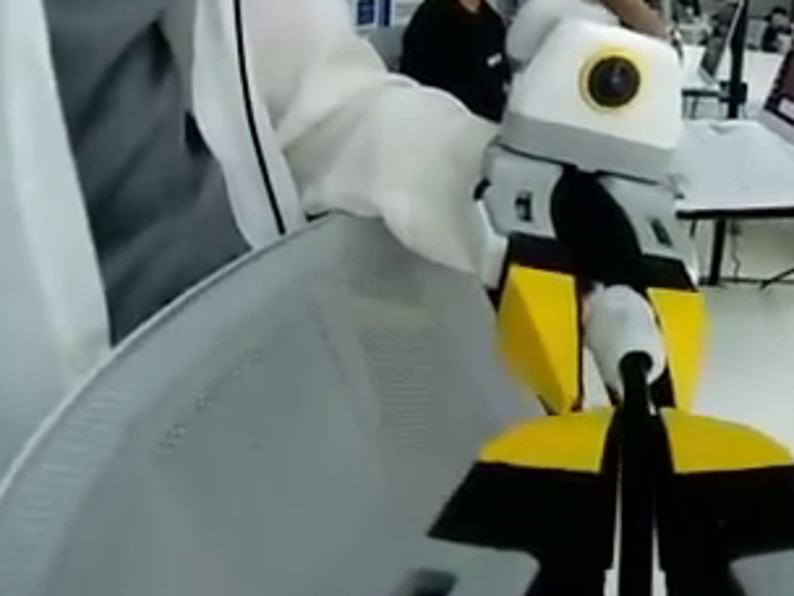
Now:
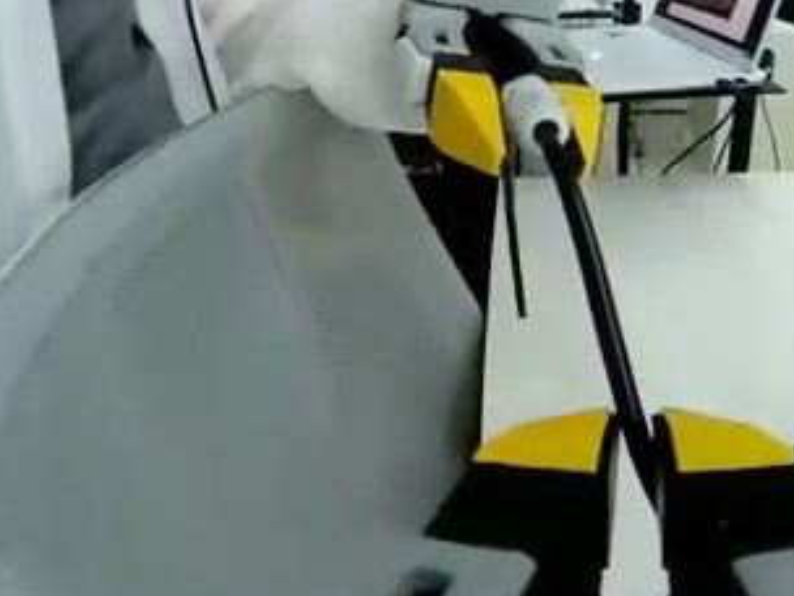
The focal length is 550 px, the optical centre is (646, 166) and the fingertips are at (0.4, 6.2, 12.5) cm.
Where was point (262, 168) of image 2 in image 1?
[329, 299]
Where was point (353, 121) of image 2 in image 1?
[430, 256]
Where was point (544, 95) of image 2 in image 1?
[637, 314]
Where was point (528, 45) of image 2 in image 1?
[628, 218]
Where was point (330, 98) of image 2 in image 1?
[405, 232]
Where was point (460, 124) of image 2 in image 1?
[527, 345]
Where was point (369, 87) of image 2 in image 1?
[447, 227]
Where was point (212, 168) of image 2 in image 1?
[273, 303]
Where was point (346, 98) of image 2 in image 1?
[422, 234]
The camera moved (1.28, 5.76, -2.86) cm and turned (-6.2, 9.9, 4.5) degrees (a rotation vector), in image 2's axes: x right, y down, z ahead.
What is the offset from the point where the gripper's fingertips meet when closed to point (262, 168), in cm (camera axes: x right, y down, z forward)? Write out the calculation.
Match in image 1: (329, 299)
Lens distortion: too large to triangulate
Depth ~ 25.4 cm
Right of the camera ~ -21.5 cm
Down from the camera ~ 0.1 cm
Offset = (right, down, depth) - fingertips = (-21.5, 0.1, 25.4) - (0.4, 6.2, 12.5) = (-21.9, -6.1, 12.9) cm
Would closing now pinch that exact spot? no
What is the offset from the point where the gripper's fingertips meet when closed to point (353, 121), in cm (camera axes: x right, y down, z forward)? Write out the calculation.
Match in image 1: (430, 256)
Lens distortion: too large to triangulate
Depth ~ 30.0 cm
Right of the camera ~ -17.8 cm
Down from the camera ~ -2.7 cm
Offset = (right, down, depth) - fingertips = (-17.8, -2.7, 30.0) - (0.4, 6.2, 12.5) = (-18.2, -8.9, 17.5) cm
Would closing now pinch that exact spot? no
